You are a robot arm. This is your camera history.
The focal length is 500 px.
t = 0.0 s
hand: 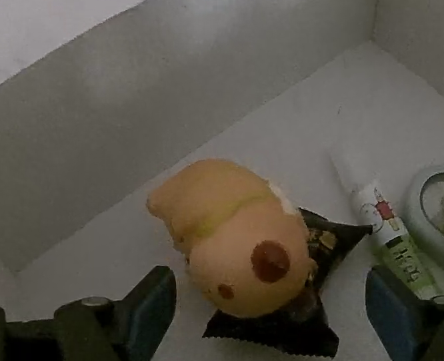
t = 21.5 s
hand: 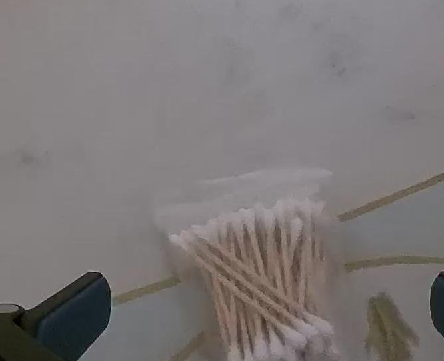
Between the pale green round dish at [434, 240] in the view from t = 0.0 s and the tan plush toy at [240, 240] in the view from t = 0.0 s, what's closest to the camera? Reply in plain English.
The tan plush toy is closest.
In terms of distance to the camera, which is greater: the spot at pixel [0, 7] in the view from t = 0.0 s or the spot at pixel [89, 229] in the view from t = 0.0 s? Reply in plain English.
The spot at pixel [0, 7] in the view from t = 0.0 s is deeper.
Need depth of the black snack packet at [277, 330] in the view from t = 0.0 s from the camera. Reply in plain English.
That's 0.188 m.
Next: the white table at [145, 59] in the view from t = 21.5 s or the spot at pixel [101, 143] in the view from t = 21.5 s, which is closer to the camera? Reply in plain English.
Pretty sure it's the spot at pixel [101, 143] in the view from t = 21.5 s.
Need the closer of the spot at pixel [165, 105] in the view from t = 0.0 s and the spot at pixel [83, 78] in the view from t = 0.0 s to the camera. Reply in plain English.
That would be the spot at pixel [83, 78] in the view from t = 0.0 s.
